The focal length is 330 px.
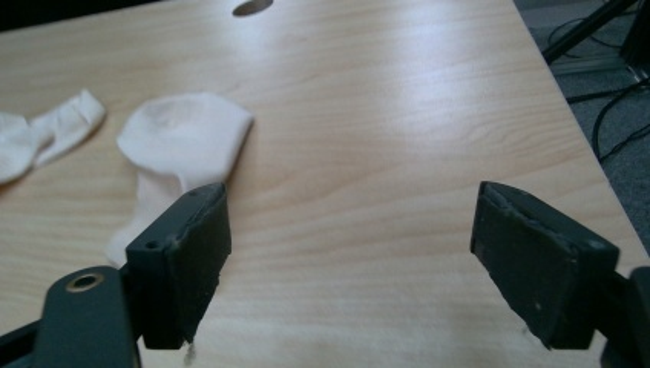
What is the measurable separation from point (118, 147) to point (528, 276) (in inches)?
10.56

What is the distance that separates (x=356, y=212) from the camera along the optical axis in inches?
6.42

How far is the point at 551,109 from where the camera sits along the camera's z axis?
18.0cm

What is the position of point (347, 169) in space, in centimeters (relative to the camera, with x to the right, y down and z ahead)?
(1.3, -0.8, 18.3)

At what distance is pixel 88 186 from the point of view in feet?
0.737

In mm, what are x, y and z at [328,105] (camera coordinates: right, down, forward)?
(3, -53, 226)

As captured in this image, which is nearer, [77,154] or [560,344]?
[560,344]

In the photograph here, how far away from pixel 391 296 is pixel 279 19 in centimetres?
30.8

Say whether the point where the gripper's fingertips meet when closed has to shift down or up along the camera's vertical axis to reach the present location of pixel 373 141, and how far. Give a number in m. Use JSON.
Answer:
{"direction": "up", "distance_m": 0.031}

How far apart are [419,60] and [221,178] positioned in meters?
0.159

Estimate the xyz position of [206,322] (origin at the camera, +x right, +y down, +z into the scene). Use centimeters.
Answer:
(-5.1, 6.0, 14.2)

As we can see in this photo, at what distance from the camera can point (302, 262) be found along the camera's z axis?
15.1 cm

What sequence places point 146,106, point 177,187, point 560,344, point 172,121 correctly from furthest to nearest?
point 146,106 > point 172,121 > point 177,187 > point 560,344

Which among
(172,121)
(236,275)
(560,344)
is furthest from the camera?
(172,121)

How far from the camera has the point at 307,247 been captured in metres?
0.156

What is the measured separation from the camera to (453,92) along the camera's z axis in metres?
0.206

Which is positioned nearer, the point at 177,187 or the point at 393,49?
the point at 177,187

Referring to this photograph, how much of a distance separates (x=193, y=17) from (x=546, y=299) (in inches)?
17.90

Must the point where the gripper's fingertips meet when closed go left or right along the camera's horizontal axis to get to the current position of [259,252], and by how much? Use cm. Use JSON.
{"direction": "left", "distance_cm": 4.0}

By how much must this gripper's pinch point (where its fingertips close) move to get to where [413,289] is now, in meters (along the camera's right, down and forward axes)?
(0.027, 0.036, 0.021)

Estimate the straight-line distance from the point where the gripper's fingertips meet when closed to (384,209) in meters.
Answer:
0.053

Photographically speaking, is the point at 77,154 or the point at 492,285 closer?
the point at 492,285

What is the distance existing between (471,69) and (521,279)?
0.589 ft

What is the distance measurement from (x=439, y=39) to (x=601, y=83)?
123.2cm

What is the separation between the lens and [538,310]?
0.070m

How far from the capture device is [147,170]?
22.0 cm

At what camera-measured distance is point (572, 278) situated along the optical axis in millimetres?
62
